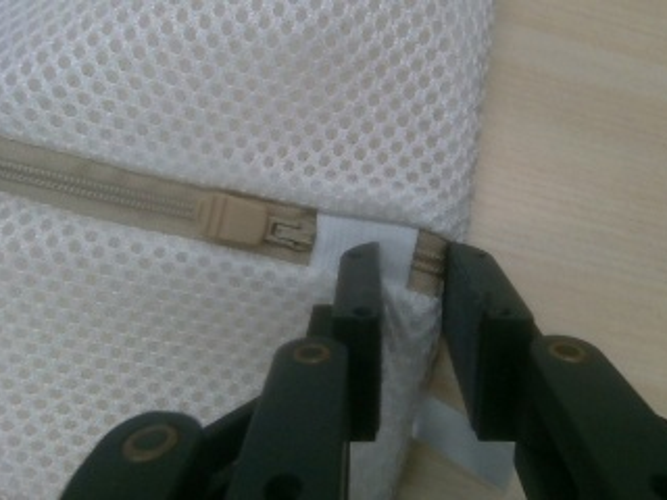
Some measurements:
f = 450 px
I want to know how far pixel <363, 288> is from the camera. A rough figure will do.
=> 0.08 m.
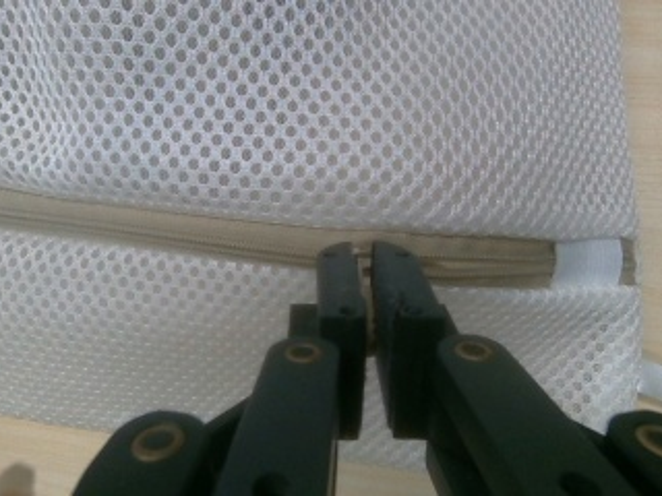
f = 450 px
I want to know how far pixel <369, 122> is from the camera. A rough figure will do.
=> 0.11 m.
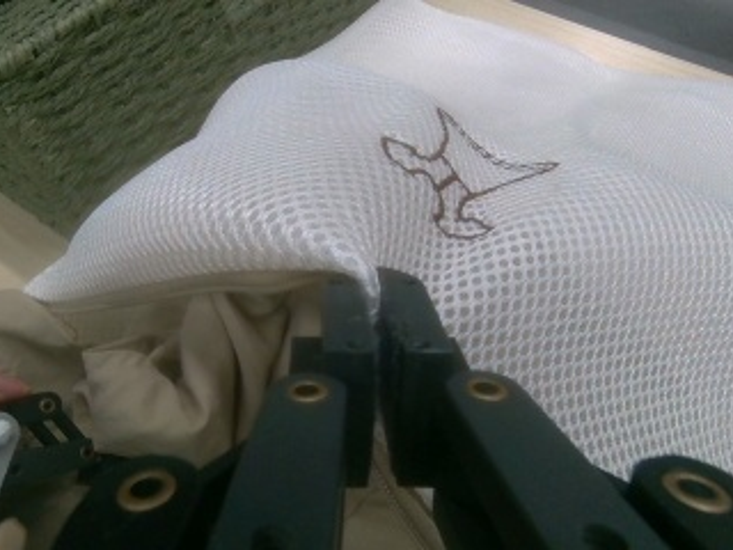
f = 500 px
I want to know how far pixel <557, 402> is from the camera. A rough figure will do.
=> 0.13 m.
